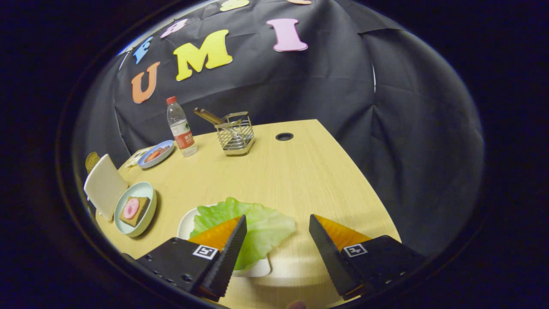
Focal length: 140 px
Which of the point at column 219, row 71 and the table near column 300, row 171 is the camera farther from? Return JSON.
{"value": "point at column 219, row 71"}
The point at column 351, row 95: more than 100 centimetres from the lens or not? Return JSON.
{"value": false}
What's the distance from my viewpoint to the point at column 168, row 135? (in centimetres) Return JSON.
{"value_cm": 67.5}
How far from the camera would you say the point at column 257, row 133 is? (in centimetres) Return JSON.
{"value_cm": 49.8}
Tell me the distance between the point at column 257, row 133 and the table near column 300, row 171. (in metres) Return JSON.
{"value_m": 0.278}
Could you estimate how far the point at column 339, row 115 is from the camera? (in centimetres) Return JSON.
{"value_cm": 66.8}
